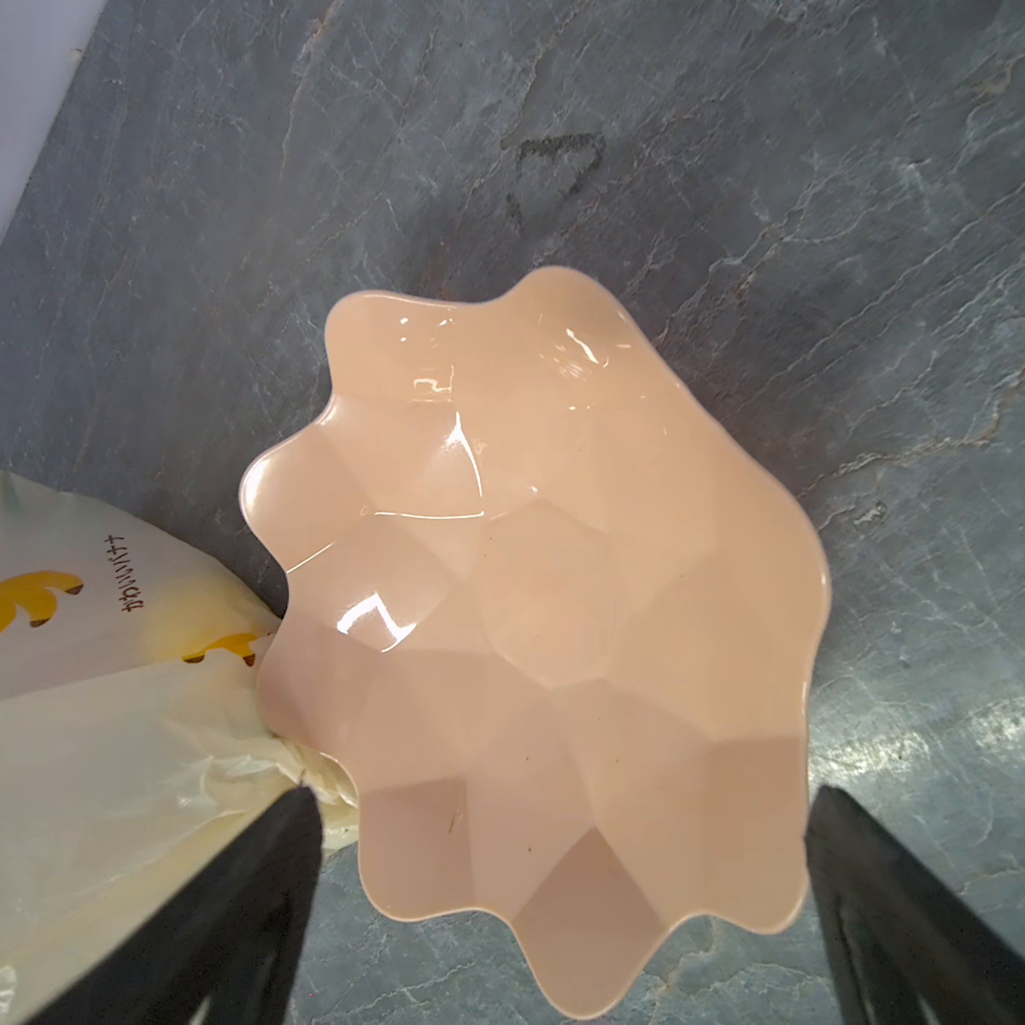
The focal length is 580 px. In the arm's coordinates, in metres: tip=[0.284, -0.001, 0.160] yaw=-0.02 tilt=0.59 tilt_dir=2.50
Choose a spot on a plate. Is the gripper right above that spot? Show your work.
Plate: pixel (532, 577)
Where the gripper would land: (726, 601)
Gap right in the image ~ -0.091 m
Gap up in the image ~ -0.008 m (as if seen from straight overhead; perspective puts the point's pixel above the landing spot)
Image right, in the arm's axes = (cos(yaw), sin(yaw)) = (cos(-0.02), sin(-0.02)) = (1.000, -0.020)
Image up, in the arm's axes = (-sin(yaw), cos(yaw)) = (0.020, 1.000)
Move = gap right * image right + gap up * image up = -0.091 * (1.000, -0.020) + (-0.008) * (0.020, 1.000) = (-0.091, -0.006) m
New position = tip + move = (0.284, -0.001) + (-0.091, -0.006) = (0.193, -0.007) m
Distance to move = sqrt((-0.091)**2 + (-0.006)**2) = 0.091 m
Lined up (within 0.02 m)? 0.091 >= 0.02, so no
